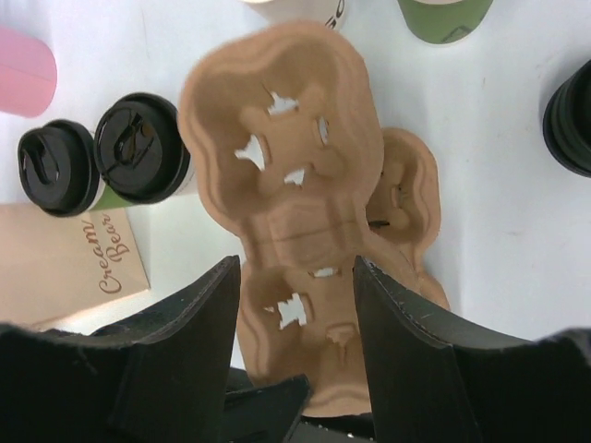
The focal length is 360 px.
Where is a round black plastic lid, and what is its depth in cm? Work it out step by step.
Pixel: (60, 177)
Edges: (49, 123), (67, 215)
Apparent size = sqrt((67 - 49)^2 + (215 - 123)^2) = 94 px
Actual size: about 8.0 cm
Depth = focal length * actual size / apparent size = 360 * 8.0 / 94 = 30.6 cm
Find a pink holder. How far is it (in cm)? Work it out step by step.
Pixel: (28, 62)
Edges: (28, 36), (28, 116)
Apparent size = 116 - 36 = 80 px
Actual size: about 9.9 cm
Depth = focal length * actual size / apparent size = 360 * 9.9 / 80 = 44.5 cm
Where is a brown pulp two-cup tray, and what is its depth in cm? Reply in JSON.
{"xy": [302, 230], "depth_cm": 18.5}
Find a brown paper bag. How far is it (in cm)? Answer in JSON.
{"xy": [65, 267], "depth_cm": 34.5}
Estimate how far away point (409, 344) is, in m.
0.074
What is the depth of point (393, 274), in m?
0.183
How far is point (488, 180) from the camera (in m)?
0.297
